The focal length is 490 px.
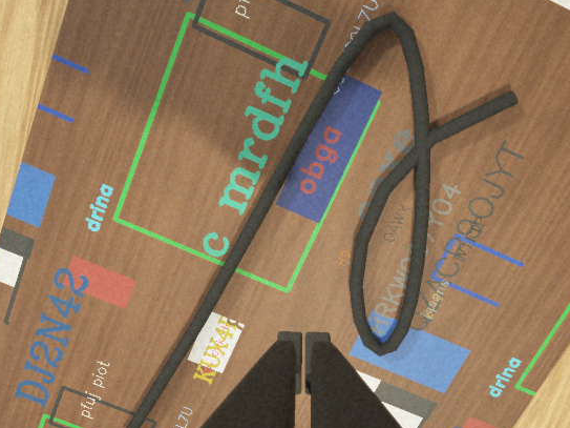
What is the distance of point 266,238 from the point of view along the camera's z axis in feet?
0.70

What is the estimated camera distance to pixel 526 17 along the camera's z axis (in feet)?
0.61

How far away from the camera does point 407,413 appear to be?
23.5cm

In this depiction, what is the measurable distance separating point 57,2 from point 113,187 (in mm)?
75

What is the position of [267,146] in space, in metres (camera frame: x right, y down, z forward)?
(-0.007, -0.028, 0.203)

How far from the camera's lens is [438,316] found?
0.22 meters

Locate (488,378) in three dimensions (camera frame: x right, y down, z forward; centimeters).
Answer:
(9.6, 7.7, 22.8)

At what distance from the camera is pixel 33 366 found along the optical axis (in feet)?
0.77

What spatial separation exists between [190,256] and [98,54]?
91mm

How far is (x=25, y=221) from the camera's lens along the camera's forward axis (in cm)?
21.5

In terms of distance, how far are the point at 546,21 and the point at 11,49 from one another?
0.688ft

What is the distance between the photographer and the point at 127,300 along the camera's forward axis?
224 millimetres

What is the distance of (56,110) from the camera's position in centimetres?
20.2

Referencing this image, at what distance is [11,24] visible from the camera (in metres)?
0.19

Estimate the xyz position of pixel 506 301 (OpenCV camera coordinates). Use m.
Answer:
(0.099, 0.039, 0.218)

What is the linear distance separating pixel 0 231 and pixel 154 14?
0.12 metres
